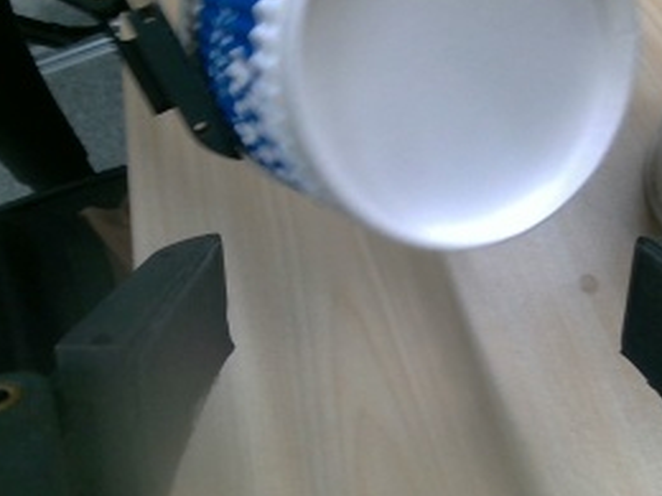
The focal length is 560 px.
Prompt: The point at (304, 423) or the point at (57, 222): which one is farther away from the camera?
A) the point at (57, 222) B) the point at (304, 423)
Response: A

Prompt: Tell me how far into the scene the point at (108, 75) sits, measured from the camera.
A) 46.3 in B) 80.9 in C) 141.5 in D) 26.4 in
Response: A

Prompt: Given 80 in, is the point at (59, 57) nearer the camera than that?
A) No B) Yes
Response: B

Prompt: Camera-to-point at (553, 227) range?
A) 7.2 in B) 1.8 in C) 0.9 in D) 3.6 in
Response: A

